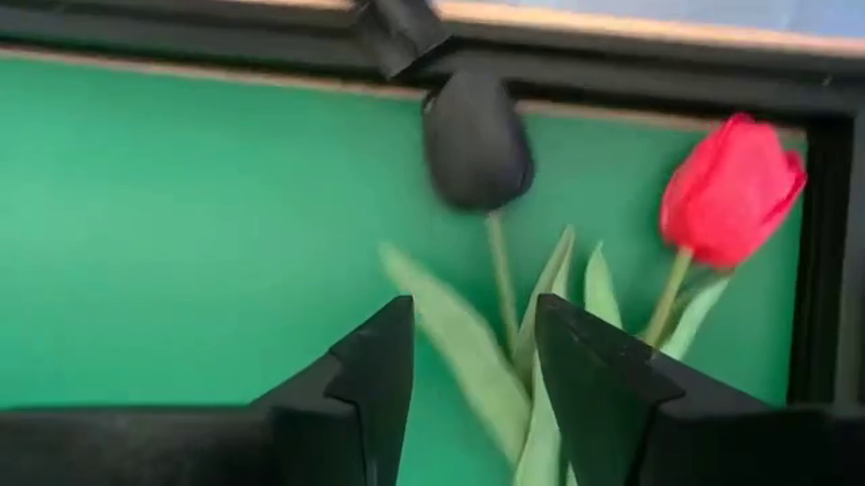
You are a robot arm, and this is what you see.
Operator: In this photo, which edge of the red tulip @ (x=730, y=189) faces toward the black tulip @ (x=475, y=138): left or right?
Robot: Left
Operator: The arm sets a ruler down so it separates the red tulip @ (x=730, y=189) from the black tulip @ (x=475, y=138). Which side of the ruler is the black tulip @ (x=475, y=138) on in the image, right or left?
Robot: Left
